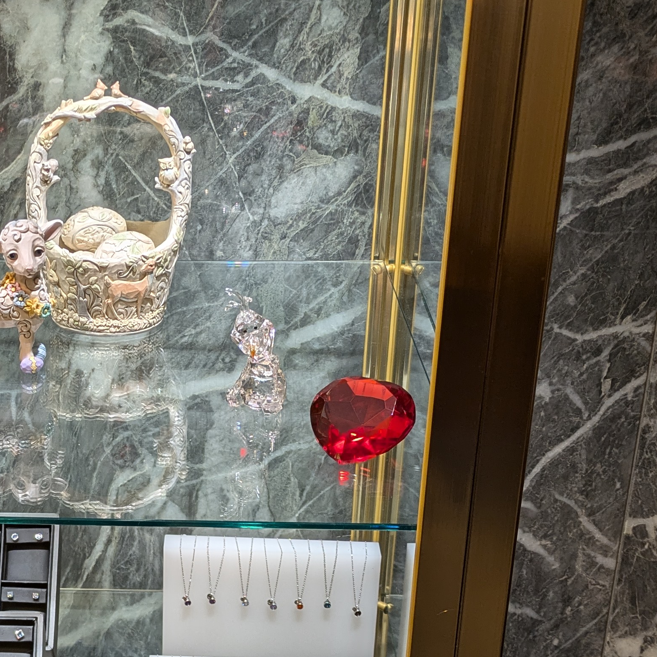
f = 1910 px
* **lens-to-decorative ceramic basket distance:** 109.1 centimeters
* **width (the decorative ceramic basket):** 9.0 centimeters
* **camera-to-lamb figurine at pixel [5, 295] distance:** 109.5 centimeters
